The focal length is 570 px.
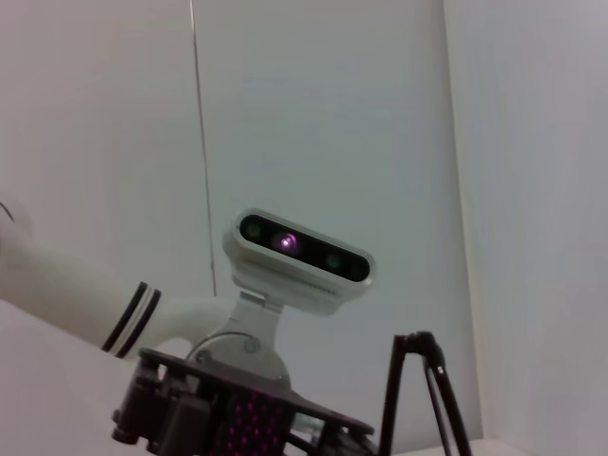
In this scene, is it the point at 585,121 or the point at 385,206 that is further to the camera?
the point at 385,206

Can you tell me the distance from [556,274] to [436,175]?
21.7 cm

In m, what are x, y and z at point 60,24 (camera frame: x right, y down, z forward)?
(-0.295, -0.243, 0.685)

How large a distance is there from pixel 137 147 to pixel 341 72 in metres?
0.28

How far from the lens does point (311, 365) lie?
0.76m

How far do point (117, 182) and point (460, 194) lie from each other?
0.46m

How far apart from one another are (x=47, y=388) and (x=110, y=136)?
30.5 cm

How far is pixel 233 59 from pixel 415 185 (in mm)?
296

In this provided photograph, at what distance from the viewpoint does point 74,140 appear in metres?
0.69

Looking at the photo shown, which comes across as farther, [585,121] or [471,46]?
[471,46]

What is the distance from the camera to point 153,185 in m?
0.71

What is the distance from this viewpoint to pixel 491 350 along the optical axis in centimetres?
78.8

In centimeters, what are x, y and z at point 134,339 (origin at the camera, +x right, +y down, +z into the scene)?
(-12.2, 7.6, 40.1)

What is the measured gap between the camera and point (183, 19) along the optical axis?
28.25 inches

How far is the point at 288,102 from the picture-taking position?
753mm

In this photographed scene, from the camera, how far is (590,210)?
0.61 m

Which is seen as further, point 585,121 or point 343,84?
point 343,84

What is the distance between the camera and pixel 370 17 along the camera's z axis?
0.79 meters

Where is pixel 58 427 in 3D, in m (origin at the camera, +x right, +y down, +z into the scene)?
(-0.294, 0.230, 0.678)

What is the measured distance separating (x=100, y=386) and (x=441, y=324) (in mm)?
449

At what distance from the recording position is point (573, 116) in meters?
0.62
